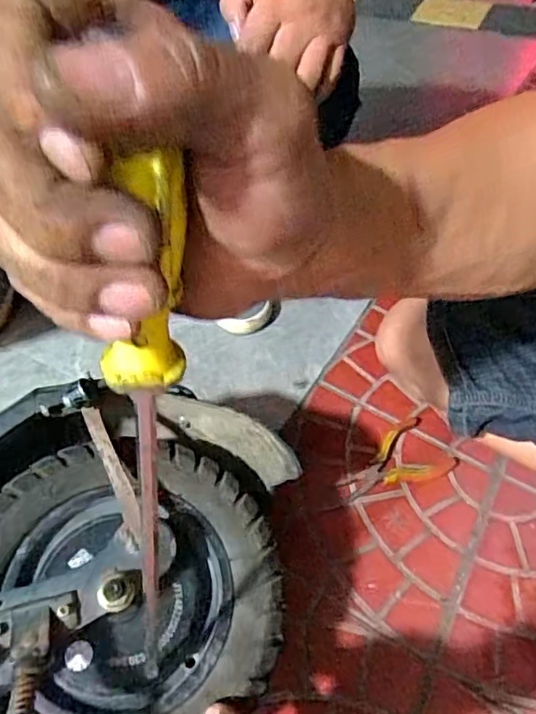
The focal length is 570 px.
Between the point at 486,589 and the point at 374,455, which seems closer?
the point at 486,589

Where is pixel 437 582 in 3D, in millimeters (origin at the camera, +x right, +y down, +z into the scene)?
(179, 239, 606)

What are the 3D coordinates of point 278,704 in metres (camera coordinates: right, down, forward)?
(0.009, 0.311, 0.512)

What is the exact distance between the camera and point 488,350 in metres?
0.530

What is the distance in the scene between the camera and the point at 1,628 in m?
0.393

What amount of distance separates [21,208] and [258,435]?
1.239 ft

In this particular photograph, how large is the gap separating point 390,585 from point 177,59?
58.2 centimetres

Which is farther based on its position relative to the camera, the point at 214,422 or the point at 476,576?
the point at 476,576

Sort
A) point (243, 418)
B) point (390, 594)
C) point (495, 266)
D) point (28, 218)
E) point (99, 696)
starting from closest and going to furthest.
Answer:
point (28, 218) < point (495, 266) < point (99, 696) < point (243, 418) < point (390, 594)

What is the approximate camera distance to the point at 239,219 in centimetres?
17.1

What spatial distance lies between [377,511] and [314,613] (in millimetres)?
140

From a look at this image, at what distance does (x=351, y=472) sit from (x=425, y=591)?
0.491 feet

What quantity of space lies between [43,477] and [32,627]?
4.82 inches

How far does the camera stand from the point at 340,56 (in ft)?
1.627

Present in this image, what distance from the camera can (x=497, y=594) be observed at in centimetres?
60.3

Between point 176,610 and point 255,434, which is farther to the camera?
point 255,434

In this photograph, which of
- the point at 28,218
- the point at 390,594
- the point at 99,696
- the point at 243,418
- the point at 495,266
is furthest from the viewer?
the point at 390,594

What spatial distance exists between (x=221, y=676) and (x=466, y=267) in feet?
1.146

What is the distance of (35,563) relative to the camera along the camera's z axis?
45.1cm

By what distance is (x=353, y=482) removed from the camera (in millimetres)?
667

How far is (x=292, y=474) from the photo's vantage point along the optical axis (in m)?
0.499

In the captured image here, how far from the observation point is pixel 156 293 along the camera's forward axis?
0.171 meters

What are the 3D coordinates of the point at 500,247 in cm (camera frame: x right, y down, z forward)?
(11.1, -5.2, 27.3)
